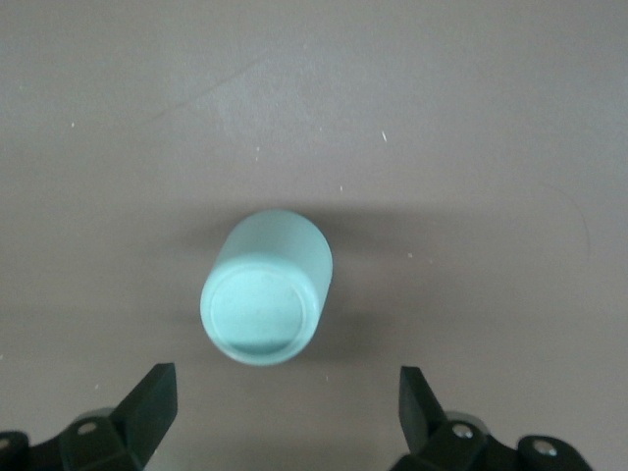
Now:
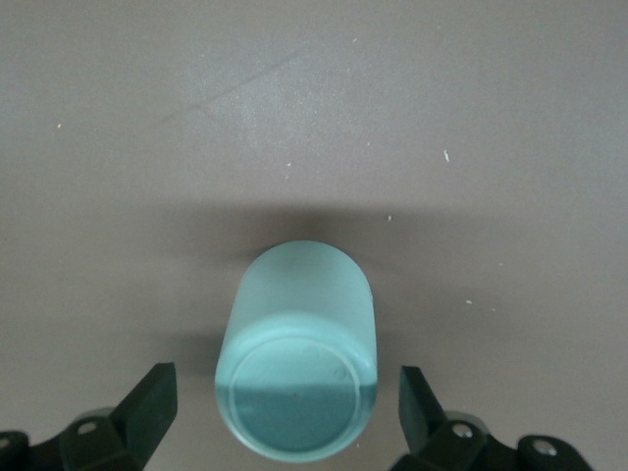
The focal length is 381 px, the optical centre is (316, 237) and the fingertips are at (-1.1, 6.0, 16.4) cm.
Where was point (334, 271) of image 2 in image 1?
[295, 230]
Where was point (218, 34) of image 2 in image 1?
[196, 46]
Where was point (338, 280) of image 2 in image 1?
[296, 233]
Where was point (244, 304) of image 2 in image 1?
[222, 254]
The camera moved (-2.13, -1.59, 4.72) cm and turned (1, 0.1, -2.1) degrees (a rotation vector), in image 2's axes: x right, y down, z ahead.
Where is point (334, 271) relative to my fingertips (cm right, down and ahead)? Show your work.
Match in image 1: (295, 230)
Lens distortion: small
Corrected for the turn = (295, 230) rotated by (-1, -0.1, 2.1) degrees = (294, 236)
Parallax in x = 294 - 334 = -40 px
Pixels from centre = 294 - 316 = -22 px
Depth = (focal length * move right - pixels from centre * move ahead) / parallax = (381 * (-2.13) - (-22) * 4.72) / (-40) = (-811.53 - (-103.84)) / (-40) = -707.69 / (-40) = 17.7 cm
Right of the camera = (x - centre x) * depth / focal length = (334 - 316) * 17.7 / 381 = 0.8 cm
Down from the camera = (y - centre y) * depth / focal length = (271 - 237) * 17.7 / 381 = 1.6 cm
Offset = (right, down, depth) - fingertips = (0.8, 1.6, 17.7) - (-1.1, 6.0, 16.4) = (1.9, -4.4, 1.3) cm
If I closed now, would that point be between the fingertips? no
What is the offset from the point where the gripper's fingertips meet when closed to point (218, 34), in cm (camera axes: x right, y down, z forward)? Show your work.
Match in image 1: (196, 46)
Lens distortion: small
Corrected for the turn = (196, 46) rotated by (-1, -0.1, 2.1) degrees = (203, 50)
Parallax in y = 50 - 34 = 16 px
Pixels from centre = 50 - 237 = -187 px
Depth = (focal length * move down - pixels from centre * move ahead) / parallax = (381 * (-1.59) - (-187) * 4.72) / 16 = (-605.79 - (-882.64)) / 16 = 276.85 / 16 = 17.3 cm
Right of the camera = (x - centre x) * depth / focal length = (218 - 316) * 17.3 / 381 = -4.4 cm
Down from the camera = (y - centre y) * depth / focal length = (34 - 237) * 17.3 / 381 = -9.2 cm
Offset = (right, down, depth) - fingertips = (-4.4, -9.2, 17.3) - (-1.1, 6.0, 16.4) = (-3.3, -15.2, 0.9) cm
If I closed now, would that point be between the fingertips? no
